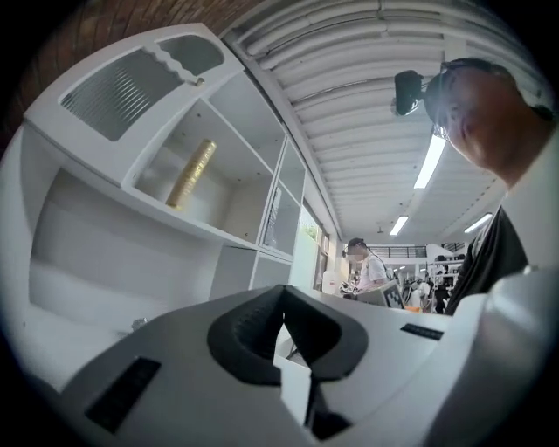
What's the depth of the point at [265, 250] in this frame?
The depth is 48.1 cm.
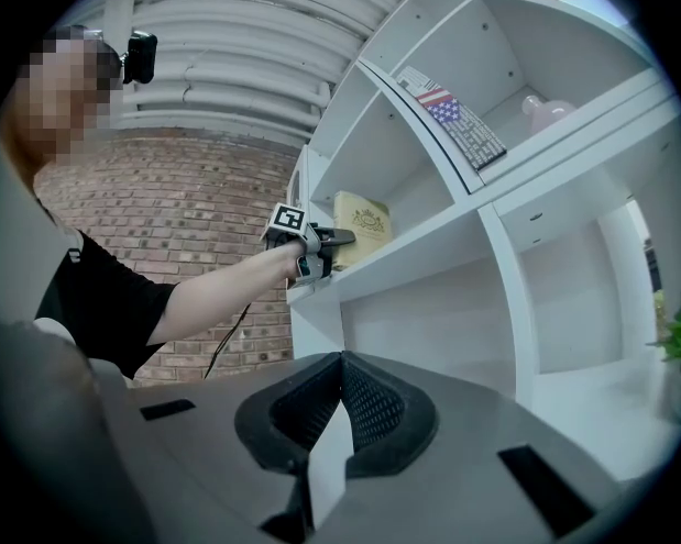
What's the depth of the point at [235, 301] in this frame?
The depth is 24.8 cm.
